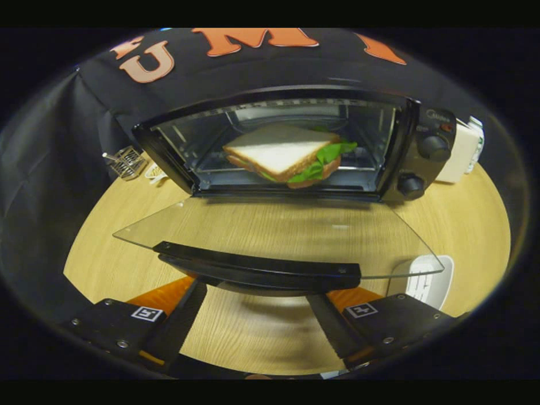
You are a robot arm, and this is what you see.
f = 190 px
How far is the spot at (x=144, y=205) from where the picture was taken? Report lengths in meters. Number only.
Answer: 0.425
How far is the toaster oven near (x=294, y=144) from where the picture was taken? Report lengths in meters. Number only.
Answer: 0.217
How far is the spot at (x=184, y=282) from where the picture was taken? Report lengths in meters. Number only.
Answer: 0.116
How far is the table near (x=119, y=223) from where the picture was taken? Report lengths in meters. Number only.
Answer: 0.408
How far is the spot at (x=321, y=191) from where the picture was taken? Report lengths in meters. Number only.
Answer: 0.260
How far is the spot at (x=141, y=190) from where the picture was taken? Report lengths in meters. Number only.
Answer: 0.490
